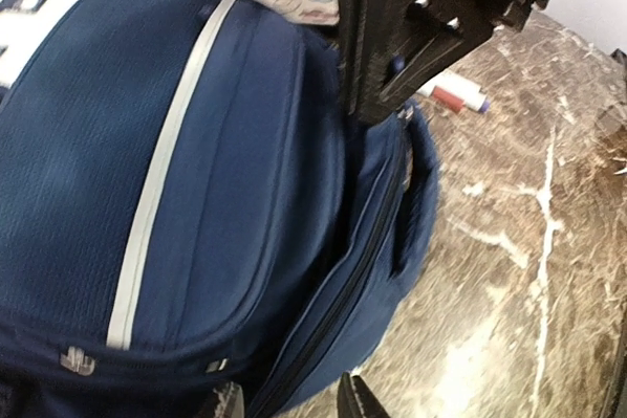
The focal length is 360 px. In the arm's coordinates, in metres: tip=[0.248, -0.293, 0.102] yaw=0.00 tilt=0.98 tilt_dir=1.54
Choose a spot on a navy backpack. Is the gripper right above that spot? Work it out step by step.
Navy backpack: at (180, 221)
Spot straight below the gripper: (283, 398)
Gap right in the picture ≈ -0.042 m
Gap up in the picture ≈ 0.066 m
Picture right, in the arm's axes = (cos(yaw), sin(yaw)) = (cos(0.00), sin(0.00)) = (1.000, 0.000)
Picture up, in the arm's axes = (-sin(yaw), cos(yaw)) = (0.000, 1.000)
Move = gap right × picture right + gap up × picture up = -0.042 × (1.000, 0.000) + 0.066 × (0.000, 1.000) = (-0.042, 0.066) m
Target = tip + move = (0.248, -0.293) + (-0.042, 0.066) = (0.206, -0.227) m
Length of the move = √((-0.042)² + 0.066²) = 0.078 m
Lined up (within 0.02 m)? 0.078 ≥ 0.02, so no
